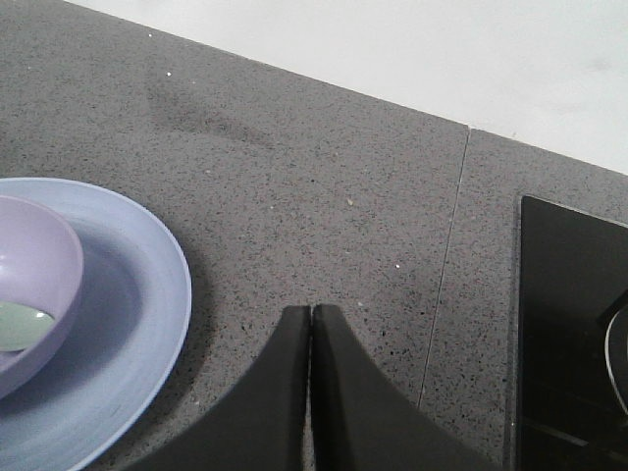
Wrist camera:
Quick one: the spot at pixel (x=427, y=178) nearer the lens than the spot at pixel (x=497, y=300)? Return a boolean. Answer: false
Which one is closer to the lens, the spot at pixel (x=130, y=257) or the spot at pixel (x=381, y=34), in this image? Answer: the spot at pixel (x=130, y=257)
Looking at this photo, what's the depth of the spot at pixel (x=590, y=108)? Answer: roughly 19.2in
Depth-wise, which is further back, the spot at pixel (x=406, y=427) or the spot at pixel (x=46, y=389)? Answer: the spot at pixel (x=46, y=389)
